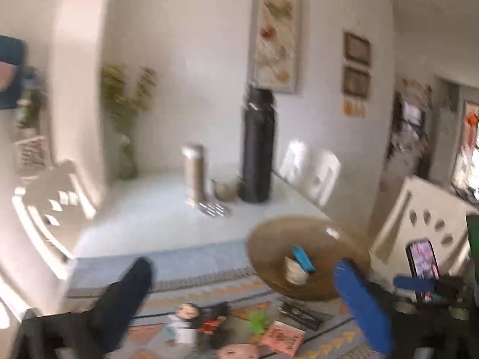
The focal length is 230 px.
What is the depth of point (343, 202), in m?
1.575
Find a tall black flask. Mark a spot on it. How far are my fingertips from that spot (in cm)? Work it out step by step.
Where the fingertips would meet: at (242, 253), depth ≈ 13.1 cm
Tall black flask: at (258, 112), depth ≈ 65.9 cm
Ahead = object depth - fingertip depth = 65.9 - 13.1 = 52.8 cm
Right of the fingertips ≈ 5.0 cm
Down from the fingertips ≈ -28.6 cm
Total distance = √(ahead² + right² + down²) = √(52.8² + 5.0² + (-28.6)²) = 60.3 cm
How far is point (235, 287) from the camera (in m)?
0.423
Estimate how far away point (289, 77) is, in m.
1.066
